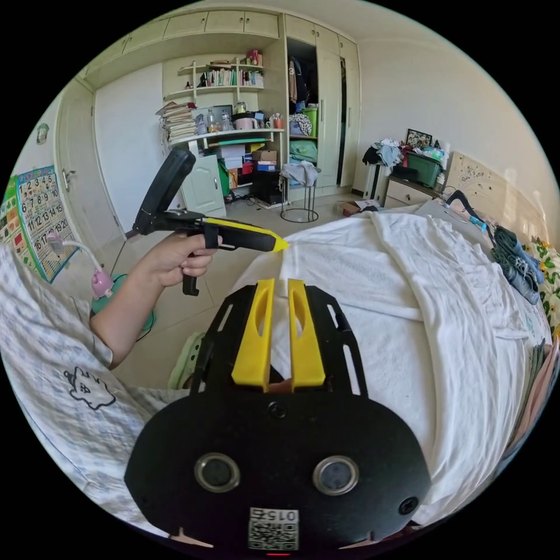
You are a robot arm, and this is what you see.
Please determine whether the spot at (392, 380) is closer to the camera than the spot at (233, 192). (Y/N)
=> Y.
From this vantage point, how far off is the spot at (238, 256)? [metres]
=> 1.21
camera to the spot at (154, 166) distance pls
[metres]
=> 1.41
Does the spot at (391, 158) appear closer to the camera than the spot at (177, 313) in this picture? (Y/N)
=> N.
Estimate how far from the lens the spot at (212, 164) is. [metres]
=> 1.35
